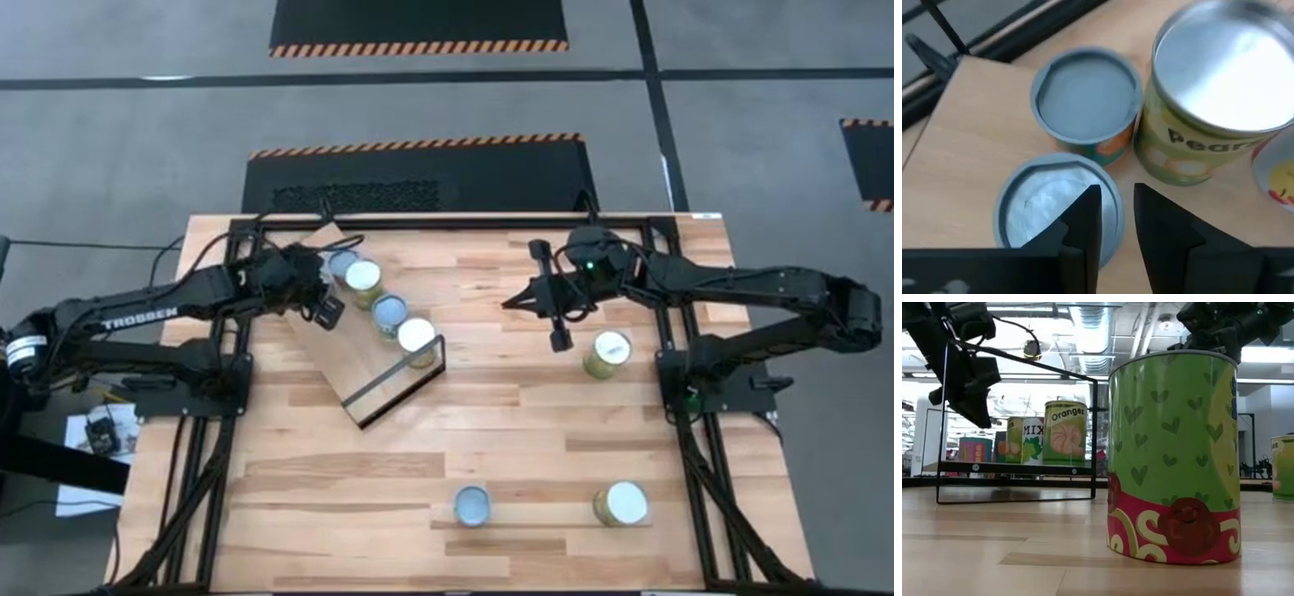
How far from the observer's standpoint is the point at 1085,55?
0.516ft

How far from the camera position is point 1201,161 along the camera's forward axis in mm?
137

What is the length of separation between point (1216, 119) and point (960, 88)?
0.21m

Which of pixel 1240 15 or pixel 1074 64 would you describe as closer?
pixel 1240 15

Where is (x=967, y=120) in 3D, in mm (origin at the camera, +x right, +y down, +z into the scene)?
(-106, -22, 213)

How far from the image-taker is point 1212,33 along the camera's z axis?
4.64 inches

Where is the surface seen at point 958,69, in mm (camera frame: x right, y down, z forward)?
(-124, -69, 232)

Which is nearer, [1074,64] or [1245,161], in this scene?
[1074,64]

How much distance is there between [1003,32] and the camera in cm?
28.2

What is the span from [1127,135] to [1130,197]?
0.167 ft

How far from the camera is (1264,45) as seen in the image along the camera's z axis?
4.52 inches

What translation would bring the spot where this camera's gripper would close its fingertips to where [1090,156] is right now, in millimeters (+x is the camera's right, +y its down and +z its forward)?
(-12, -15, 47)

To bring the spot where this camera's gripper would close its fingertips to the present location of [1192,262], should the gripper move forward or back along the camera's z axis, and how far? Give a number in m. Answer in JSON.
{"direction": "back", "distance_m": 0.053}

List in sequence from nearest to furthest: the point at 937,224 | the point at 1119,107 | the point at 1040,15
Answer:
the point at 1119,107 < the point at 937,224 < the point at 1040,15

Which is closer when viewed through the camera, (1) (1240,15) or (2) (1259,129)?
(2) (1259,129)

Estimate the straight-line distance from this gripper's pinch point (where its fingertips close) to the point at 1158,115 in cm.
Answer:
4.3

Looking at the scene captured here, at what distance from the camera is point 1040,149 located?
202 millimetres

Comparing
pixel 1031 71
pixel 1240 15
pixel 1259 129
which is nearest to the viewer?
pixel 1259 129

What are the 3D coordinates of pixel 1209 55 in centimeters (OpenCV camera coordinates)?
(4.8, -3.9, 11.4)

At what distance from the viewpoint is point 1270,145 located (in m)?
0.17

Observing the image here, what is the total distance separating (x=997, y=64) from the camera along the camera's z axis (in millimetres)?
233

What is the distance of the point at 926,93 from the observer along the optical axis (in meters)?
0.26

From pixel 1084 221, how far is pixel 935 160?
6.99 inches

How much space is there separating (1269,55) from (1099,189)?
91mm

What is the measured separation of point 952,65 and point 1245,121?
0.26m

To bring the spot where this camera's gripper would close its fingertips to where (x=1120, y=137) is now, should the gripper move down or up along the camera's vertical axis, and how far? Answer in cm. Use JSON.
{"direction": "up", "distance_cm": 2.5}

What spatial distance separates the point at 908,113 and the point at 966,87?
0.262 feet
